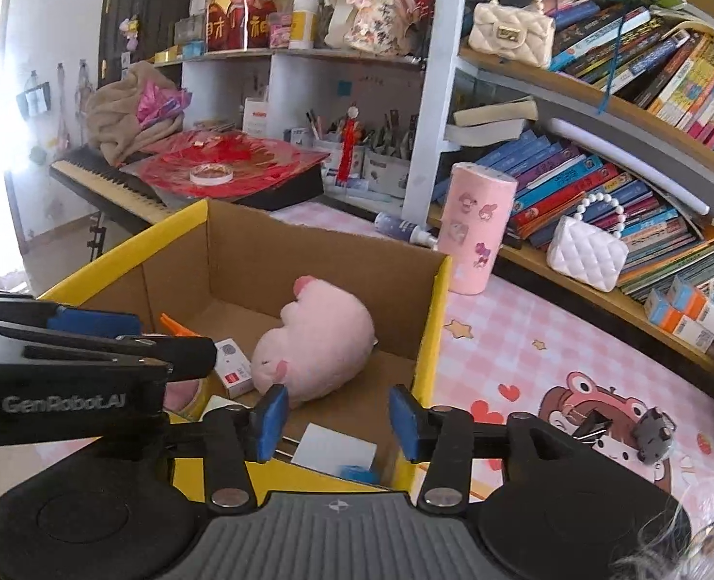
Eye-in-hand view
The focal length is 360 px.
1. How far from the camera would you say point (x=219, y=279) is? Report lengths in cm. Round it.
Looks like 37 centimeters.
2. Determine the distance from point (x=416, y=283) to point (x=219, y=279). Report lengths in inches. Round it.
I'd say 8 inches.
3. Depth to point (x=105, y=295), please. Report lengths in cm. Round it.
About 22 centimeters.
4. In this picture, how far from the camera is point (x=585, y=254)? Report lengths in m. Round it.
0.47 meters from the camera.
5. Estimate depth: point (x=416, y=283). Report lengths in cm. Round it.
Close to 30 centimeters.
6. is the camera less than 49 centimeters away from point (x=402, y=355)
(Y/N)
Y
